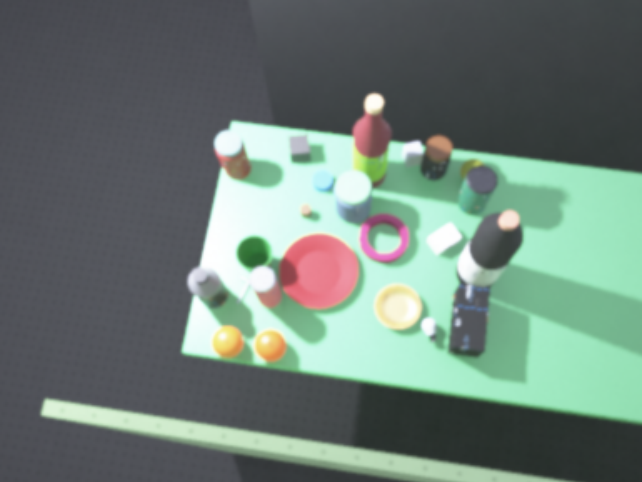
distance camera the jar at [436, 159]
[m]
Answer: around 1.41 m
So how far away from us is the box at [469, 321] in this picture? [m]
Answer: around 1.31 m
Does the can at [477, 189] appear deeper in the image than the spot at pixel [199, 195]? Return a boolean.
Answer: false
